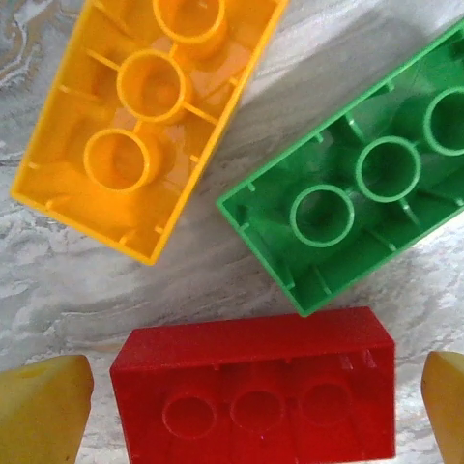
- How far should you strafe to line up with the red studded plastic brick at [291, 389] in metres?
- Right 0.009 m.
